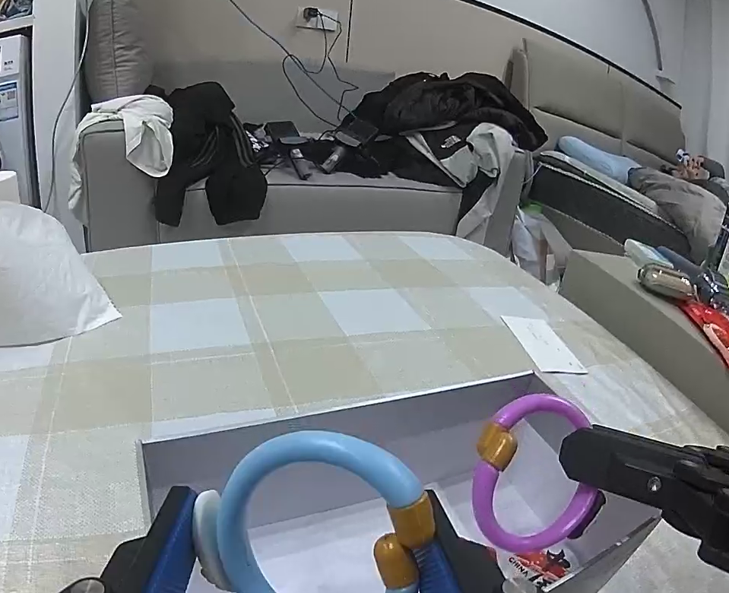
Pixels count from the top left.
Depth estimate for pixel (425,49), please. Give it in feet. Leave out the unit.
6.3
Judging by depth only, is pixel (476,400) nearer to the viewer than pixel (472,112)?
yep
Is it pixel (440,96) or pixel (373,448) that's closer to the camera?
pixel (373,448)
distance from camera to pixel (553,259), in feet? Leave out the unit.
5.7
